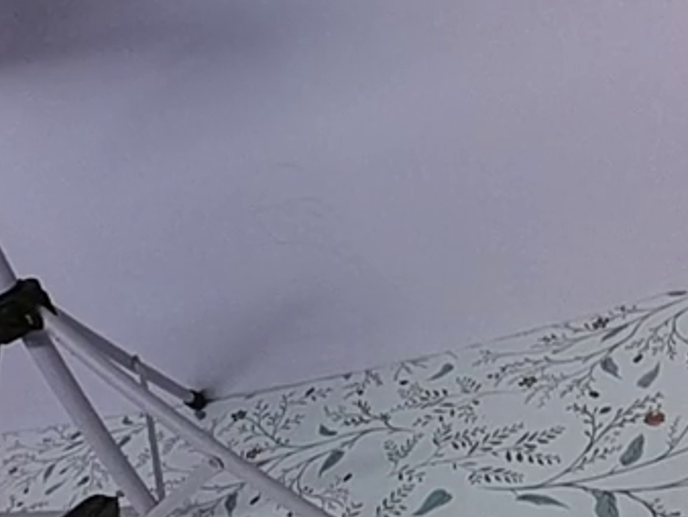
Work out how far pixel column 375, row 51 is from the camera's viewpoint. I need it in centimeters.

About 55.1 centimeters.

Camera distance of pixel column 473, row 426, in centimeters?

About 55.3 centimeters.

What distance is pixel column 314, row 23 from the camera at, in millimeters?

About 549 millimeters.

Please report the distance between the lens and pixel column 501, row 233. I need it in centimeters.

About 60.3 centimeters.

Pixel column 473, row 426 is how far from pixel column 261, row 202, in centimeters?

About 27.3 centimeters.

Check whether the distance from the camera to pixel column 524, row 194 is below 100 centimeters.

Yep.

